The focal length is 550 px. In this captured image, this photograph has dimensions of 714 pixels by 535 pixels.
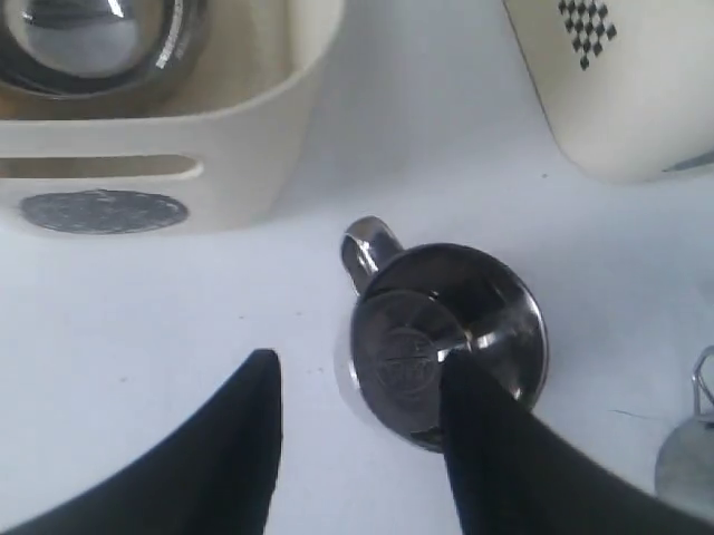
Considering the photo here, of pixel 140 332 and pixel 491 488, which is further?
pixel 140 332

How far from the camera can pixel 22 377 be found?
0.860 feet

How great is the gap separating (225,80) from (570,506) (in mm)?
309

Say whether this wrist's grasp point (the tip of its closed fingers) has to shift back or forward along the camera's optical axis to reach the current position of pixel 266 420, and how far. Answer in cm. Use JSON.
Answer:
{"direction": "back", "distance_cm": 2.0}

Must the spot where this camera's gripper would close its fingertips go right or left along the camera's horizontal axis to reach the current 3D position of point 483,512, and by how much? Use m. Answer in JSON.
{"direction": "right", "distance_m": 0.019}

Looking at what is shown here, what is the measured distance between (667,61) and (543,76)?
0.10 metres

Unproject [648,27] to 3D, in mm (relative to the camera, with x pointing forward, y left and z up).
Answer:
(247, -131, 96)

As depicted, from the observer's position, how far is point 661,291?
326 mm

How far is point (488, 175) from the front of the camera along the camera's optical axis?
0.34m

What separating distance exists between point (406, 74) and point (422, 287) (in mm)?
163

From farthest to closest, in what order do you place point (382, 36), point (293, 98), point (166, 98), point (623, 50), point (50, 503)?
point (382, 36) → point (166, 98) → point (623, 50) → point (50, 503) → point (293, 98)

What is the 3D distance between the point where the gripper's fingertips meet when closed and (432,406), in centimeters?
13.5

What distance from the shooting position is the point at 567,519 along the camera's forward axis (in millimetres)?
61

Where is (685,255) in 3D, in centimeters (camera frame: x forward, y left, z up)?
(33.7, -20.1, -0.8)

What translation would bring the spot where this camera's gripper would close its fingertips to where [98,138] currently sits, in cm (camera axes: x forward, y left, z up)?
(4.3, 7.7, 6.3)

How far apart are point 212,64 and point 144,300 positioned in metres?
0.15

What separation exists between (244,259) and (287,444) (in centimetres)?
9.7

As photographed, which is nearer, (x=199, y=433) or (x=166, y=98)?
(x=199, y=433)

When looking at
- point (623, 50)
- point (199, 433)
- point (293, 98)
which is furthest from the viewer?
point (623, 50)

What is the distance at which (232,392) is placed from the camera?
0.10m

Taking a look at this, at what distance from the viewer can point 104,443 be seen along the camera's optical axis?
10.13 inches

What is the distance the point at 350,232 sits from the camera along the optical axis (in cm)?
30.2

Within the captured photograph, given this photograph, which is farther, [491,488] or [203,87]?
[203,87]

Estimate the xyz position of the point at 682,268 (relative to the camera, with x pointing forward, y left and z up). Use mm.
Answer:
(334, -197, -15)

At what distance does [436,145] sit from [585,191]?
96 mm

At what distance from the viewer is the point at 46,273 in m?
0.28

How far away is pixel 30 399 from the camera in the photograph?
259 millimetres
